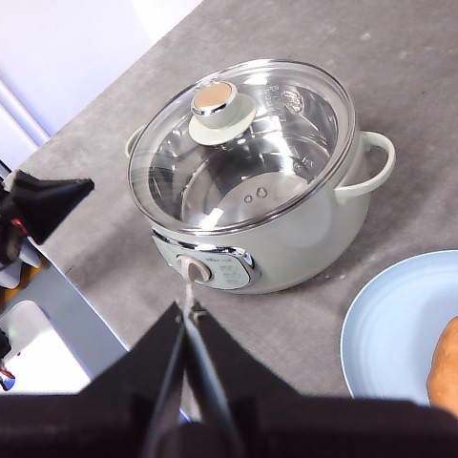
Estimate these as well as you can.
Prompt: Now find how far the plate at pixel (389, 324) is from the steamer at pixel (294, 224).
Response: about 0.136 m

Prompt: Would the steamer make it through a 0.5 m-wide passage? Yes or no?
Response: yes

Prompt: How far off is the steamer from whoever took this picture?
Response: about 0.379 m

